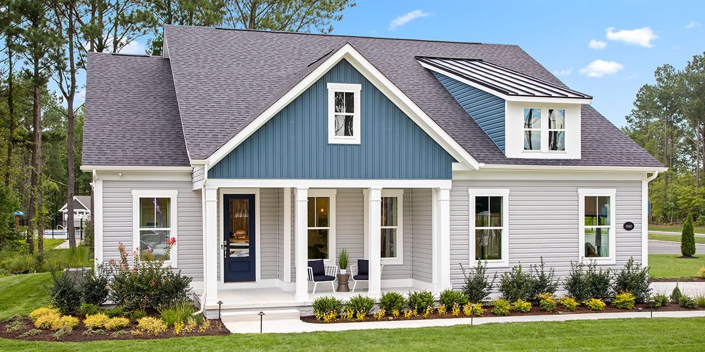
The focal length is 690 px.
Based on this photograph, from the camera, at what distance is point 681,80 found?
6297 cm

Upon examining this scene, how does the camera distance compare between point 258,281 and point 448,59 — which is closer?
point 258,281

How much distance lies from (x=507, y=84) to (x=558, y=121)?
1.66 meters

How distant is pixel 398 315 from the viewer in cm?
1469

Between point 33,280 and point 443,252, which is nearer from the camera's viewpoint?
point 443,252

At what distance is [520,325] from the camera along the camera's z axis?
540 inches

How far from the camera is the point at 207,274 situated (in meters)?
14.4

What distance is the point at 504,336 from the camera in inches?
503

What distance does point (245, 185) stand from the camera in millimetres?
14539

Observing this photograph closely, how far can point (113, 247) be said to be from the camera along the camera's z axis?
1555 centimetres

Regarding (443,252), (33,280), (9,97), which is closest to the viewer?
(443,252)

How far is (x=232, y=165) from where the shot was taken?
14.4 meters

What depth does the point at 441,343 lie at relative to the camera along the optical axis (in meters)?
12.0

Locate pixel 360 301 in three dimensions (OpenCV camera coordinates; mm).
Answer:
(165, 2612, 14469)

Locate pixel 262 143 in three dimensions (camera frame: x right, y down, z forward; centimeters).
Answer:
(-190, -69, 1466)

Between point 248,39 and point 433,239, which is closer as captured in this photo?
point 433,239

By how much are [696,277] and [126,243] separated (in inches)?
738

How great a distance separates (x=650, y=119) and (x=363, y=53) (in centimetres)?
6164

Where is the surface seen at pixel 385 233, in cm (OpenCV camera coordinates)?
(83, 146, 1775)

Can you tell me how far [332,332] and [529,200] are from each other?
22.1 ft

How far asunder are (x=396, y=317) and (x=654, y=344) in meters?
4.96

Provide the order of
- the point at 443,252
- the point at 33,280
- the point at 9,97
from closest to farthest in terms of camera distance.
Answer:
the point at 443,252
the point at 33,280
the point at 9,97

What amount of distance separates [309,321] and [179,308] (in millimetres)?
2601
